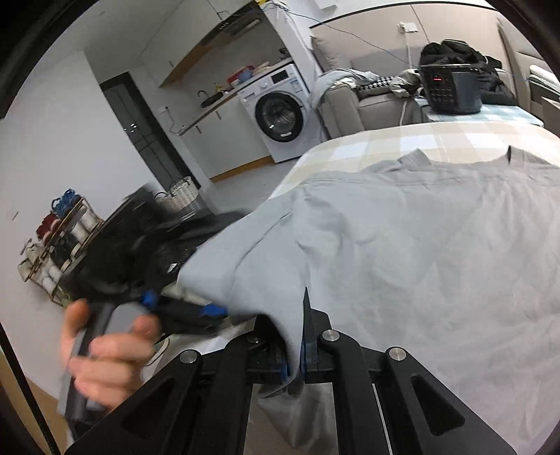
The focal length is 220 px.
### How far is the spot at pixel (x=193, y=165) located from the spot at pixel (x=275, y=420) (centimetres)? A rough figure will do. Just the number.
324

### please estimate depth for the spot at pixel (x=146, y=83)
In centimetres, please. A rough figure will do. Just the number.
198

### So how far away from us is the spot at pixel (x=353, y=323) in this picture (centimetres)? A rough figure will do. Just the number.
15

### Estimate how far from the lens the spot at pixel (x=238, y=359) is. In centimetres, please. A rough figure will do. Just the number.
7

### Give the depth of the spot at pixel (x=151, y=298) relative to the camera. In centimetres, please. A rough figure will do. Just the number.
13

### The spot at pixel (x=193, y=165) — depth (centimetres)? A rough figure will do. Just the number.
278

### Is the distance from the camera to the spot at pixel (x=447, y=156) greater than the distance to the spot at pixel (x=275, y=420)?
yes

